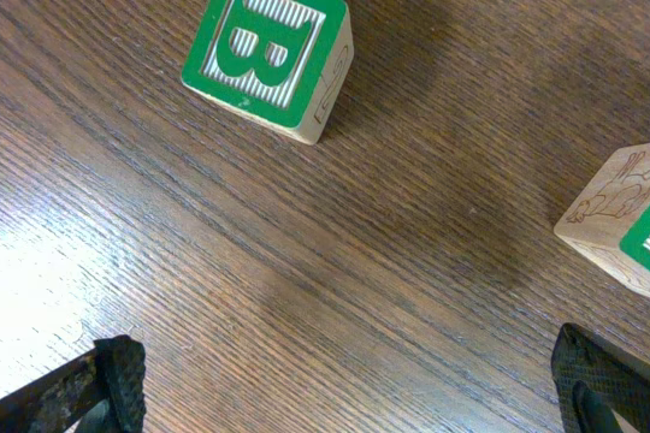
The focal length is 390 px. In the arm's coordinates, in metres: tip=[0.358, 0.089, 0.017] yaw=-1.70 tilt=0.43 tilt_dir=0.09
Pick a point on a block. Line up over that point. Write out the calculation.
Block: pixel (272, 53)
Spot straight below the gripper: (342, 324)
Error right in the picture ~ -0.013 m
Error up in the picture ~ 0.070 m
Picture right, in the arm's axes = (cos(yaw), sin(yaw)) = (cos(-1.70), sin(-1.70)) = (-0.129, -0.992)
Picture up, in the arm's axes = (-sin(yaw), cos(yaw)) = (0.992, -0.129)
Move = error right * picture right + error up * picture up = -0.013 * (-0.129, -0.992) + 0.070 * (0.992, -0.129) = (0.071, 0.004) m
Goal = tip + move = (0.358, 0.089) + (0.071, 0.004) = (0.429, 0.093) m
Length of the move = sqrt(0.071**2 + 0.004**2) = 0.071 m
Lined up before moving (within 0.02 m)? 0.071 >= 0.02, so no
